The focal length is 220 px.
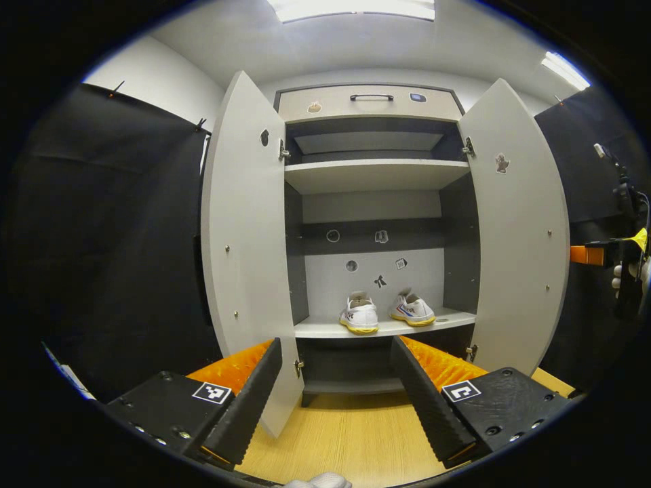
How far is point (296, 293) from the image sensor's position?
1.989 ft

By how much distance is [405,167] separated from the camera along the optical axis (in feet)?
1.514

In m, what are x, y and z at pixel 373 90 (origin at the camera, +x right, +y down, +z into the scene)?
(0.118, -0.474, 0.436)

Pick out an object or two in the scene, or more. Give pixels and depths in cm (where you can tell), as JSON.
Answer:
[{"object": "shoe cabinet", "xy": [377, 176], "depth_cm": 53.8}, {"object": "floor", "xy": [350, 440]}]

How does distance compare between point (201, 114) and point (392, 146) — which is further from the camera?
point (201, 114)

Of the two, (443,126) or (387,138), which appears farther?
(387,138)

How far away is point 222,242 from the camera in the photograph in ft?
0.828

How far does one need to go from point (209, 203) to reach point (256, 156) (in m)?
0.166

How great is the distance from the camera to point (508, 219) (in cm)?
29.8

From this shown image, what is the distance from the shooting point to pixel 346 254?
2.367ft

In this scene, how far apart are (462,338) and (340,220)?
57.6 centimetres

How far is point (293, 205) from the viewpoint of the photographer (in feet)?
2.077

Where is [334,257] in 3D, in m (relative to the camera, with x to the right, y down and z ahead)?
(0.030, 0.050, 0.726)

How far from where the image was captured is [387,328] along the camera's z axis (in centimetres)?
46.4

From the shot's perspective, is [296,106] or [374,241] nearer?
[296,106]

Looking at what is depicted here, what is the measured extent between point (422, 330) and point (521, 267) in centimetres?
28.4

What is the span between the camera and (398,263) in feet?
2.313

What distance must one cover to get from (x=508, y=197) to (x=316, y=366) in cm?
71.3
